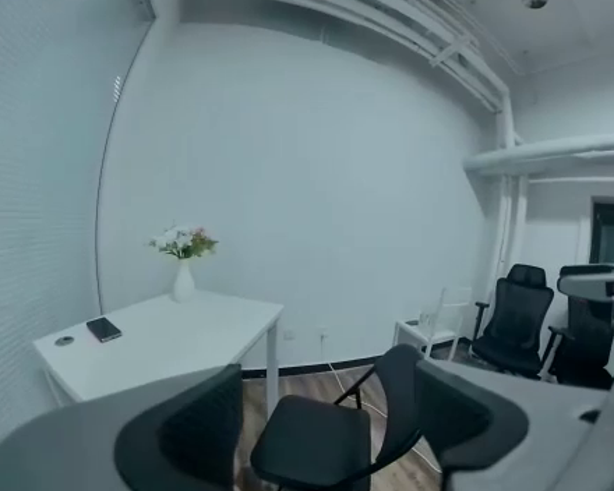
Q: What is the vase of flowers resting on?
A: The vase of flowers is on a white table.
Q: Pixel 466,233 or pixel 274,120: which one is nearer the camera?
A: pixel 274,120
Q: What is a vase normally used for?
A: Holding flowers
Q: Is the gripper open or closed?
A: It is open.
Q: Camera distance of the chair @ 323,441?
A: about 1.9 ft
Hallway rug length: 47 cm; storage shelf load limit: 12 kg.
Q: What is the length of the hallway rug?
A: The hallway rug is 47 cm long.
